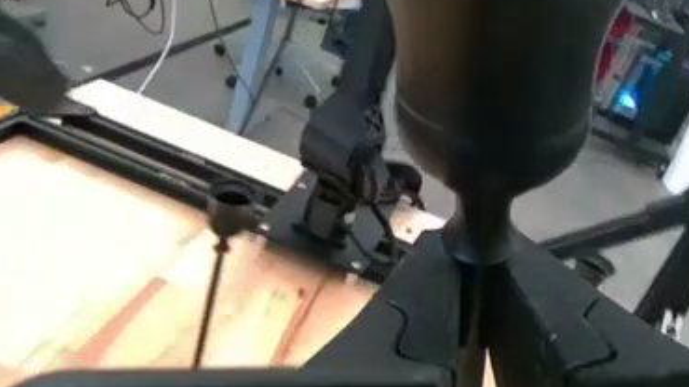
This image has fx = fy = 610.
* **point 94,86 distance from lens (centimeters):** 87.3
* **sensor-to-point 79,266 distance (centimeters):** 58.7
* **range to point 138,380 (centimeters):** 3.8
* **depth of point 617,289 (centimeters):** 247.1
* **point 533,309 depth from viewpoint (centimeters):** 7.1
